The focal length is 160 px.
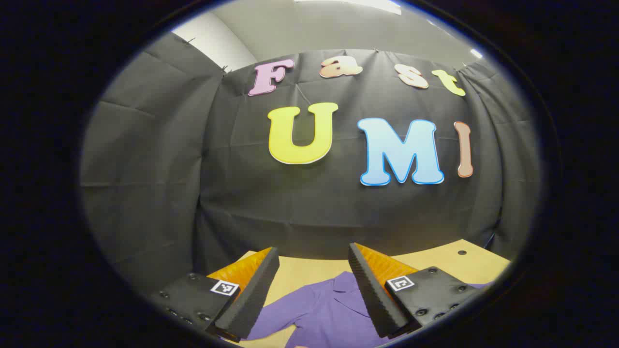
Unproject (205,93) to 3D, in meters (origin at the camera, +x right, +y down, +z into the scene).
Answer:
(-0.769, -0.710, 0.785)

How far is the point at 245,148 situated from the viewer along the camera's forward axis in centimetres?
75.9

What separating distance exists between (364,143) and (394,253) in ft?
1.981

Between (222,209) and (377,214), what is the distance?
2.578 ft

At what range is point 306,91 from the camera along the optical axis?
743 millimetres

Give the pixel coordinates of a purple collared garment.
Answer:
(321, 311)

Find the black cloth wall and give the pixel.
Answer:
(300, 203)

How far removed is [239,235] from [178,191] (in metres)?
0.484

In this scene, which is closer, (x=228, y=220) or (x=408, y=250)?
(x=408, y=250)

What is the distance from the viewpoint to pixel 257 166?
71.6 cm

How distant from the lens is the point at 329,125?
675mm

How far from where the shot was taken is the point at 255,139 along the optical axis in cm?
75.7

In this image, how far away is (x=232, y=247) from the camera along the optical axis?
736 millimetres

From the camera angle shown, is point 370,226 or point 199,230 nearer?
point 370,226

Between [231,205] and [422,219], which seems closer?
[422,219]

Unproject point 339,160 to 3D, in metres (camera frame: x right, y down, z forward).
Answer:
(0.129, -0.081, 0.646)

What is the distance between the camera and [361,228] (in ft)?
1.961

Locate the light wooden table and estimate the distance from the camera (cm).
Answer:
[309,273], 48.6 cm

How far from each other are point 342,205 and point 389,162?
0.292 metres

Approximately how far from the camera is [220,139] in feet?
2.625
